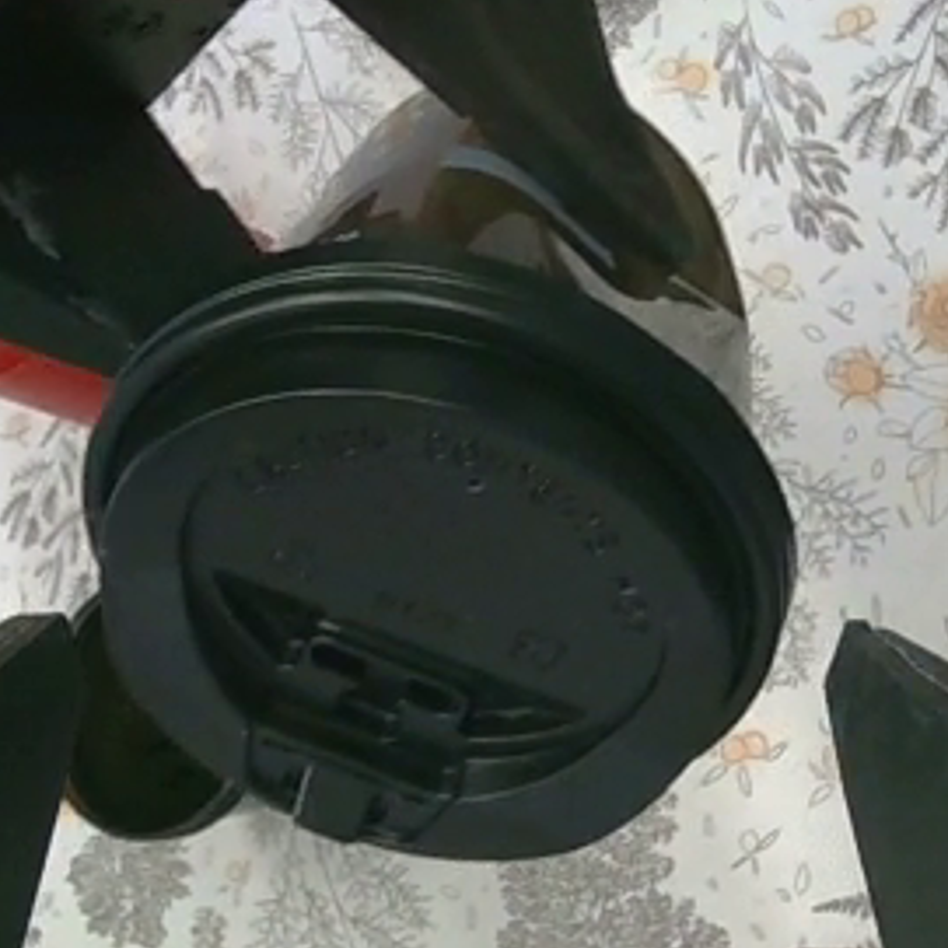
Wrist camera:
**Question:** With the gripper opened to 0.2 m, will the black lid at [449, 550] fit between the fingers?
**Answer:** Yes

**Question:** What depth does the camera see the black lid at [449, 550] at?
**Answer:** 0.157 m

